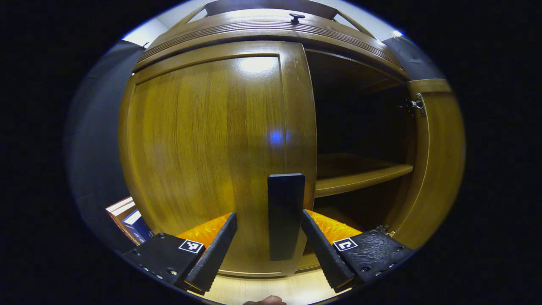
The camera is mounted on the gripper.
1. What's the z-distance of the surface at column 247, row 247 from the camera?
Approximately 6.6 inches.
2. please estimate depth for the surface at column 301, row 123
It's about 5.2 inches away.
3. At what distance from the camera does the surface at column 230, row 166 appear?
Somewhere near 5.4 inches.
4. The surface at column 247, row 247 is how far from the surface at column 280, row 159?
Around 6.8 inches, point to point.
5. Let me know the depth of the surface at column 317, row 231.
The camera is 3.6 inches from the surface at column 317, row 231.
